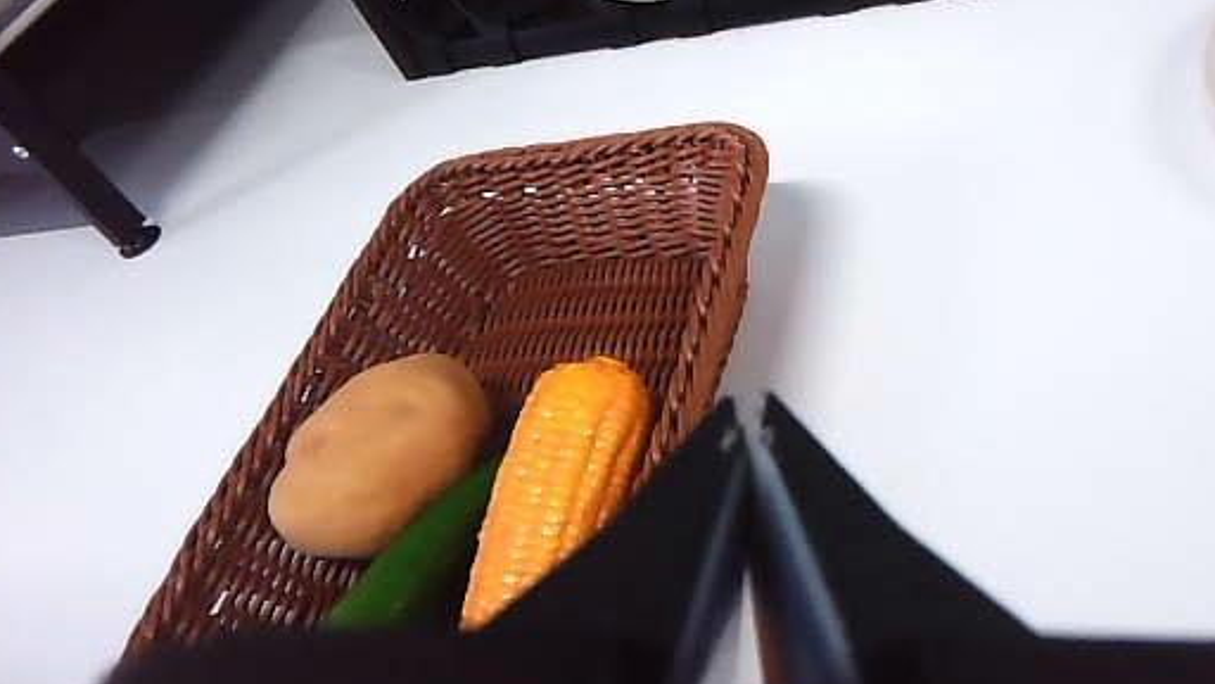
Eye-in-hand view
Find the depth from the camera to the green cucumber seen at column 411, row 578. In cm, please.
37.3 cm
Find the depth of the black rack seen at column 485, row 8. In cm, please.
73.2 cm
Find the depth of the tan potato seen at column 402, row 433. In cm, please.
40.3 cm
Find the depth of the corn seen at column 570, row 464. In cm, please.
36.2 cm
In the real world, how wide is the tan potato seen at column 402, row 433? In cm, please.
5.5 cm
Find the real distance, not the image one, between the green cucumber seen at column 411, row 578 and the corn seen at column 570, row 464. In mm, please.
71 mm
